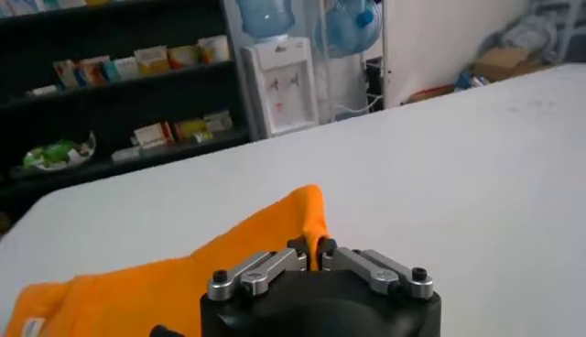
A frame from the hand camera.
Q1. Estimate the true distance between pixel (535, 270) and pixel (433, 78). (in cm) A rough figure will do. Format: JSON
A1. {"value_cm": 222}

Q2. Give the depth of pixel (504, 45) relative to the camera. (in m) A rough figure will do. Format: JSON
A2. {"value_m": 2.12}

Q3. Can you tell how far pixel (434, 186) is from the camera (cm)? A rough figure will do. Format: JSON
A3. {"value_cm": 38}

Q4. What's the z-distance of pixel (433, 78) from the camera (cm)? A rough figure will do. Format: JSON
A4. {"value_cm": 218}

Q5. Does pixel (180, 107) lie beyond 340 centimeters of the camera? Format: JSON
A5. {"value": false}

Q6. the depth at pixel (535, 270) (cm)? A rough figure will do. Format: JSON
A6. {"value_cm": 26}

